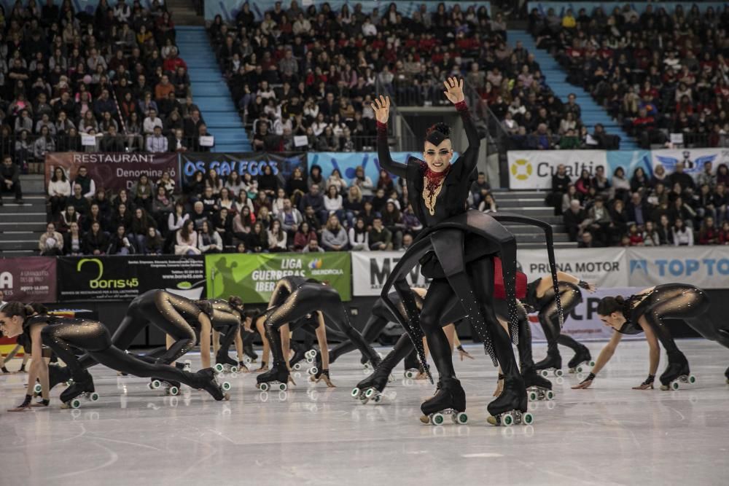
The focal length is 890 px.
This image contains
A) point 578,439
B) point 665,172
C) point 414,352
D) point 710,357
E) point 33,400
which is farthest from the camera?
point 665,172

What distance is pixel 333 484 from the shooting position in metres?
4.45

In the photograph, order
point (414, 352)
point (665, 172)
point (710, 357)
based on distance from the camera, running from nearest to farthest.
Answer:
point (414, 352), point (710, 357), point (665, 172)

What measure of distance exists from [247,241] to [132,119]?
4.32 m

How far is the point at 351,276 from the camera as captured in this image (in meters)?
18.2

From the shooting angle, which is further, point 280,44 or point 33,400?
point 280,44

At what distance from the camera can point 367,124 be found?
868 inches

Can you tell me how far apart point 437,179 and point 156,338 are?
1188 centimetres

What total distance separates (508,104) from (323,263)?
873 cm

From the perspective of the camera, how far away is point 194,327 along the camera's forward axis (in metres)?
10.6

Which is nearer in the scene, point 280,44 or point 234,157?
point 234,157

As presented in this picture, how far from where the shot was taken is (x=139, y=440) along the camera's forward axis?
610 centimetres

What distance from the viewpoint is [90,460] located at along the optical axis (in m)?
5.33

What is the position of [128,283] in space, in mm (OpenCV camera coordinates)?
(-4573, 792, 17188)

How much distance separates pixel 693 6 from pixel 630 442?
2684 centimetres

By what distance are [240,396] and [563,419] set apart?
359 cm

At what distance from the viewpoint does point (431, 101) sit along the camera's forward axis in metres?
23.9

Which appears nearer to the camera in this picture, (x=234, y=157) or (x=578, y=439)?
(x=578, y=439)

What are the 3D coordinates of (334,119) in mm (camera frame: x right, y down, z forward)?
(-723, -3037, 21719)

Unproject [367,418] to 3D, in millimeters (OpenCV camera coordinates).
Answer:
(26, 1406, 7094)

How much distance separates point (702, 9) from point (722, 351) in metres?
18.8

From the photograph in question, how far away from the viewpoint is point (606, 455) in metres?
5.16

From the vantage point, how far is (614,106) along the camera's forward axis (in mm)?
25625
